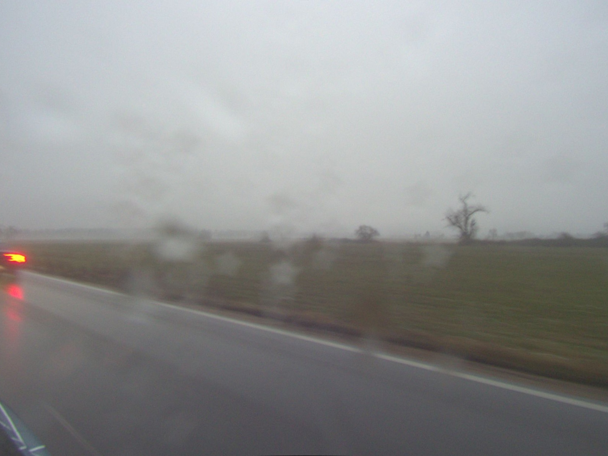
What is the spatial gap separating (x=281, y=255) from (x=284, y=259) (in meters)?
9.58

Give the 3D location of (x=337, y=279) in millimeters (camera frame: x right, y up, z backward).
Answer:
(2091, -3125, -23570)

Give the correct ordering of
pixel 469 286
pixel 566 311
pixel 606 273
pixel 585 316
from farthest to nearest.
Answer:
pixel 606 273 > pixel 469 286 > pixel 566 311 > pixel 585 316

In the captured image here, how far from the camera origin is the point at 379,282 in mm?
21902

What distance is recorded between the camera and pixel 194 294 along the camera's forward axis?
17.8 meters

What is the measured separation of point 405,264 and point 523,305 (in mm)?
21397

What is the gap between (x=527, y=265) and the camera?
3456 centimetres

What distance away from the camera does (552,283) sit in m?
21.7

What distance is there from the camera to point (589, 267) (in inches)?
1255

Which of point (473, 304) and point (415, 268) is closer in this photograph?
point (473, 304)

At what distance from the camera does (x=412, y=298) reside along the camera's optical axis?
16641mm

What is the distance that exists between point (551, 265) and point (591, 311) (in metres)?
24.8

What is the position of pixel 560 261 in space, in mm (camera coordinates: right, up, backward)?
(25550, -3277, -37629)

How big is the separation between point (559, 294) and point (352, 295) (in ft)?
31.0

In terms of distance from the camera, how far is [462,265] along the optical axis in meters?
35.2

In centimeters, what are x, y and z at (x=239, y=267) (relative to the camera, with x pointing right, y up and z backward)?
(-562, -340, -3346)

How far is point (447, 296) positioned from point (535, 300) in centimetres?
347

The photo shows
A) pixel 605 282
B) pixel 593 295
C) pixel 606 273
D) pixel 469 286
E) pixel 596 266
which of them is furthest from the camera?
pixel 596 266

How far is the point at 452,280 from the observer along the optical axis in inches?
889

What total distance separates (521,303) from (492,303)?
105 centimetres

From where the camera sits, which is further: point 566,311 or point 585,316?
point 566,311

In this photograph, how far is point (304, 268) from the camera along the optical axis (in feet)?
107

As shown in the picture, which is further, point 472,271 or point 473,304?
point 472,271
